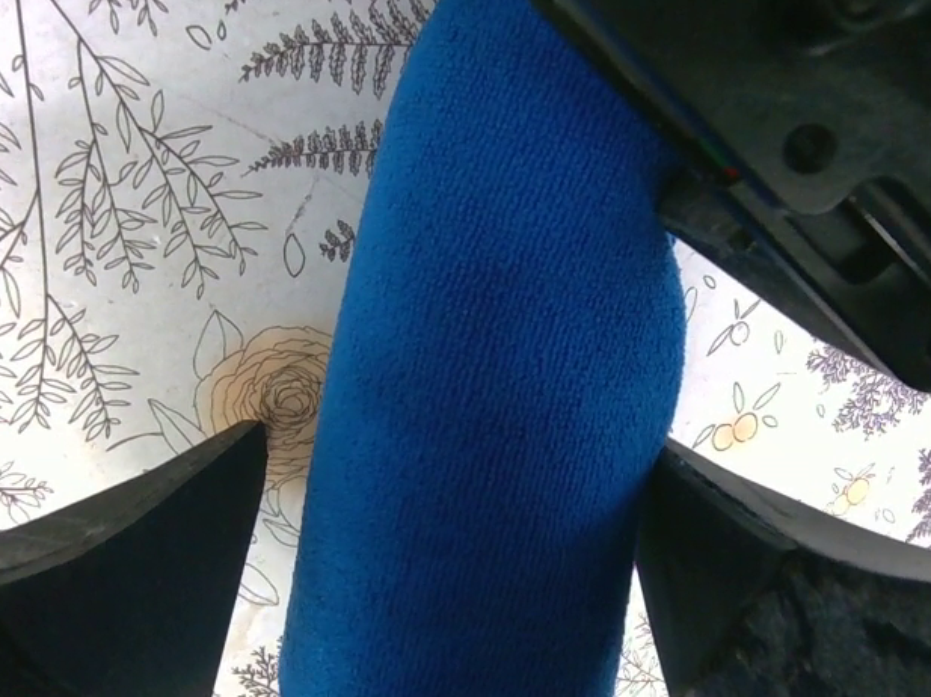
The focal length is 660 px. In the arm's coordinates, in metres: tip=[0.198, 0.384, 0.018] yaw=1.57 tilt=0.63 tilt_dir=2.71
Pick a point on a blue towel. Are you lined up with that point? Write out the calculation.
Blue towel: pixel (507, 361)
Where the gripper would land if it went straight down: (436, 418)
Offset right in the image ≈ -0.001 m
Offset up in the image ≈ 0.029 m
Image right, in the arm's axes = (cos(yaw), sin(yaw)) = (cos(1.57), sin(1.57)) = (0.001, 1.000)
Image up, in the arm's axes = (-sin(yaw), cos(yaw)) = (-1.000, 0.001)
Move = offset right * image right + offset up * image up = -0.001 * (0.001, 1.000) + 0.029 * (-1.000, 0.001) = (-0.029, -0.001) m
Goal = tip + move = (0.198, 0.384) + (-0.029, -0.001) = (0.169, 0.383) m
Distance to move = sqrt((-0.029)^2 + (-0.001)^2) = 0.029 m
Lined up (within 0.02 m)? 0.029 >= 0.02, so no
